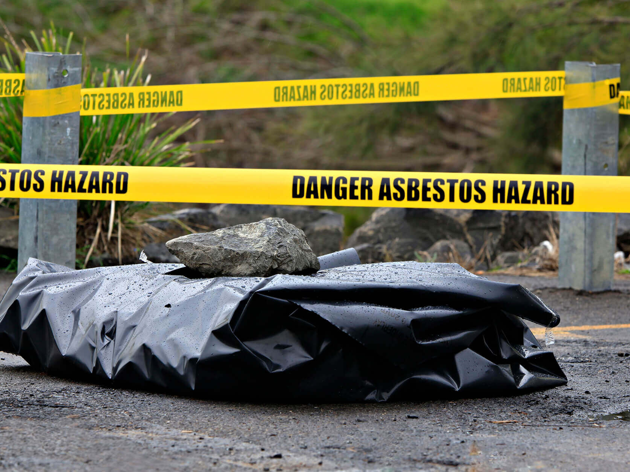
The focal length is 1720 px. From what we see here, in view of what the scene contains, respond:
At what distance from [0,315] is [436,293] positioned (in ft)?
6.67

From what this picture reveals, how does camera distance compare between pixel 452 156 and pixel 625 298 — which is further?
pixel 452 156

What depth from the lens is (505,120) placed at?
94.2 feet

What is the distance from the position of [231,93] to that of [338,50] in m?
27.4

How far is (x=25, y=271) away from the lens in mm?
7770

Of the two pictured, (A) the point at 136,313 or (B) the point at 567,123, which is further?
(B) the point at 567,123

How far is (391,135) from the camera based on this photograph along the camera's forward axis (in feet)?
96.6

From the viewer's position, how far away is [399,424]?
19.6 feet

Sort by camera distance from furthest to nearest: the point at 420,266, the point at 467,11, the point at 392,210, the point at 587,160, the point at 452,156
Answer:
the point at 452,156 > the point at 467,11 > the point at 392,210 > the point at 587,160 > the point at 420,266

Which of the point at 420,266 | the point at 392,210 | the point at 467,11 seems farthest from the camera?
the point at 467,11

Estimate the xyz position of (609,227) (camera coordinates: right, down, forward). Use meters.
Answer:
(2.10, -0.06, 12.28)

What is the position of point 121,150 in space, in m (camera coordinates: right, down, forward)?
(-1.53, -0.67, 13.60)

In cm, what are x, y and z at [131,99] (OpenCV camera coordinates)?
(-124, -92, 1162)

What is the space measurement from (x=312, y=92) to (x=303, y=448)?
23.0 ft

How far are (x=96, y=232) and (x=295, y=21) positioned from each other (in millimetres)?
26993

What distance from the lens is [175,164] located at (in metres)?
14.6

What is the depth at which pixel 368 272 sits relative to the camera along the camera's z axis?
7218mm

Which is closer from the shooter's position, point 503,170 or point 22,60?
point 22,60

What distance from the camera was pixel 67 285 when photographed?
7421 mm

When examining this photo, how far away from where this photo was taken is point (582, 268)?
40.3 ft

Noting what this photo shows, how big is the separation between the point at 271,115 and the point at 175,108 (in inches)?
1064

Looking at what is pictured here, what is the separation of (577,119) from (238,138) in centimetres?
2609

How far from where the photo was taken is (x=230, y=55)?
4020 cm
